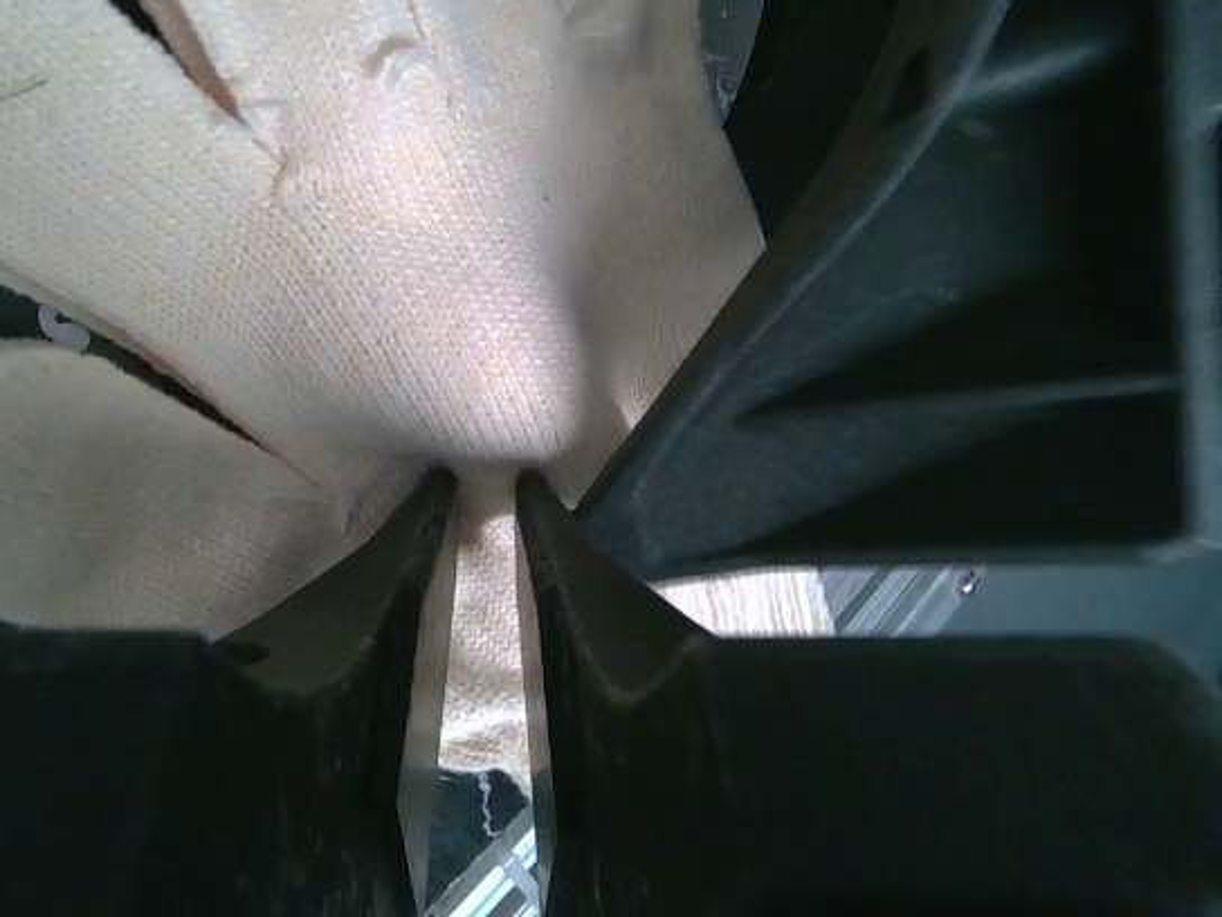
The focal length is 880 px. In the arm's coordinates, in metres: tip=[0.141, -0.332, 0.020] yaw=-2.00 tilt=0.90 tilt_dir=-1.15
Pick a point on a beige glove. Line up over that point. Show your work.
Beige glove: pixel (416, 210)
Spot straight below the gripper: (481, 495)
Gap right in the image ≈ -0.014 m
Gap up in the image ≈ 0.048 m
Image right, in the arm's axes = (cos(yaw), sin(yaw)) = (cos(-2.00), sin(-2.00)) = (-0.416, -0.909)
Image up, in the arm's axes = (-sin(yaw), cos(yaw)) = (0.909, -0.416)
Move = gap right × image right + gap up × image up = -0.014 × (-0.416, -0.909) + 0.048 × (0.909, -0.416) = (0.049, -0.007) m
Goal = tip + move = (0.141, -0.332) + (0.049, -0.007) = (0.190, -0.339) m
Length of the move = √(0.049² + (-0.007)²) = 0.049 m
Already lined up (within 0.02 m)? 0.049 ≥ 0.02, so no
